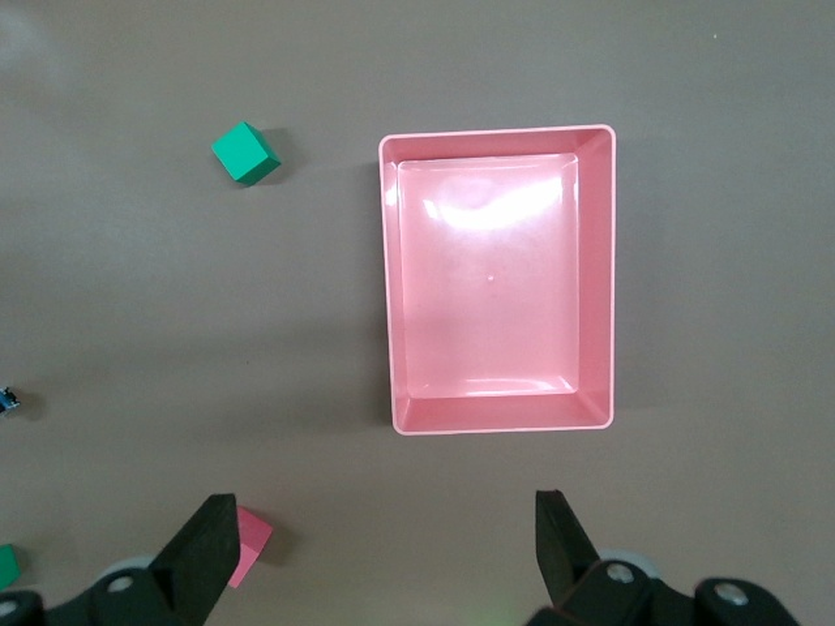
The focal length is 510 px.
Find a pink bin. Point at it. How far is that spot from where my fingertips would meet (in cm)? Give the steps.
Where the fingertips would meet: at (387, 498), depth ≈ 16.4 cm
Pink bin: at (594, 281), depth ≈ 57.6 cm
Ahead = object depth − fingertip depth = 57.6 − 16.4 = 41.2 cm
Right of the fingertips ≈ 20.9 cm
Down from the fingertips ≈ -9.9 cm
Straight-line distance = √(ahead² + right² + down²) = √(41.2² + 20.9² + (-9.9)²) = 47.2 cm
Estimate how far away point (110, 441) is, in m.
0.683
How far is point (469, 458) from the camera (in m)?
0.666
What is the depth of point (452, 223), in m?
0.621
